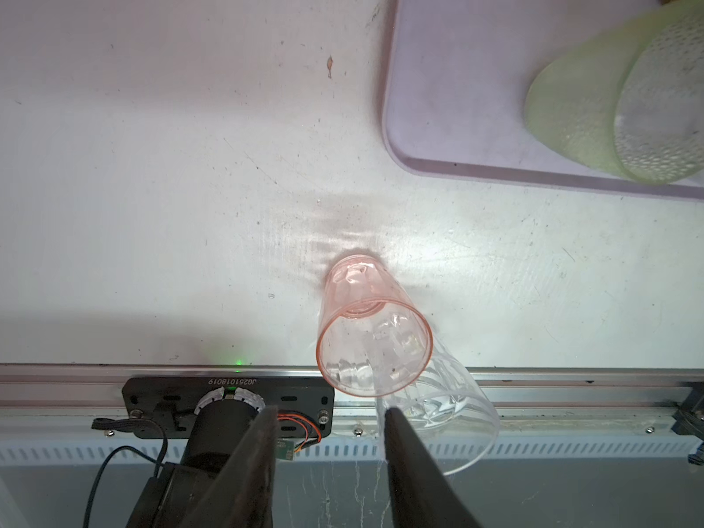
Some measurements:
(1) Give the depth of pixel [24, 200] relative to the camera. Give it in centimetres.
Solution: Estimated at 19.0cm.
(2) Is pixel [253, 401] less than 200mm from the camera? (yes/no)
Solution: No.
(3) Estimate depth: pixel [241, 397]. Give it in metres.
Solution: Approximately 0.264m.
